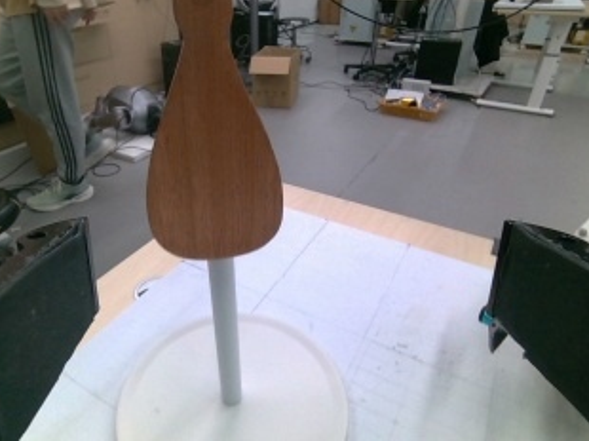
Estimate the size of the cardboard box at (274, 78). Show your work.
Actual size ≈ 44.4 cm
Opposite edges: (274, 46), (274, 107)
Size in pixels = 107 - 46 = 61 px
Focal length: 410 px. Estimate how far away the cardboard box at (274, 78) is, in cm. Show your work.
Depth = focal length × actual size / size in pixels = 410 × 44.4 / 61 = 298.4 cm
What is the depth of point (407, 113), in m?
2.828
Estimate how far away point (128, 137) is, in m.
2.501
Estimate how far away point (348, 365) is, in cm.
41.9
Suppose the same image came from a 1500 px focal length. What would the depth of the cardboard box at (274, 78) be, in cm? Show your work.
Depth = focal length × actual size / size in pixels = 1500 × 44.4 / 61 = 1091.8 cm
